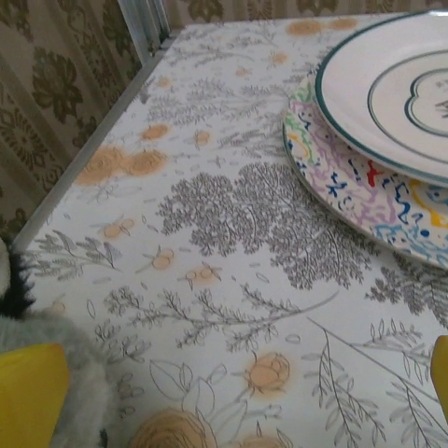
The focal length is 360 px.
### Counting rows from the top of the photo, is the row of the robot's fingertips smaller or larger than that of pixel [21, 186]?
Larger.

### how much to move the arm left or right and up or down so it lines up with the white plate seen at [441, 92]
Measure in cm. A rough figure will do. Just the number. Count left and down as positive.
[-14, -4]

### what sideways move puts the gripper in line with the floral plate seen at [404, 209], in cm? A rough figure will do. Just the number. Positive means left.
-9

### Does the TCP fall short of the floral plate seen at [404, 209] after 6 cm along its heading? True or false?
True.

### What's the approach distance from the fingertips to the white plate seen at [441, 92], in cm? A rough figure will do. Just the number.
20

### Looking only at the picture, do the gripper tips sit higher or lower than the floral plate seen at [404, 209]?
Lower.

